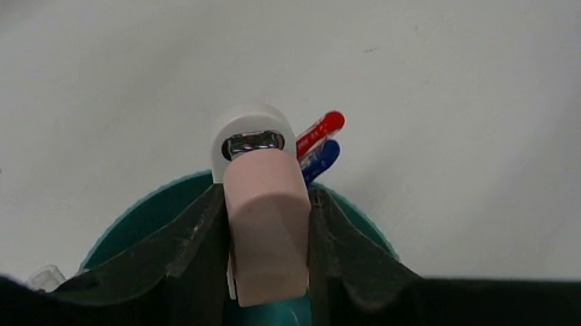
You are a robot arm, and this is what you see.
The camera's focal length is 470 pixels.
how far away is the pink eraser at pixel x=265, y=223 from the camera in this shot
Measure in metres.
0.117 m
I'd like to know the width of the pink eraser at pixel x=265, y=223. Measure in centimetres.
1.9 cm
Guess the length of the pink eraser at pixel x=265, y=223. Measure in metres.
0.042 m
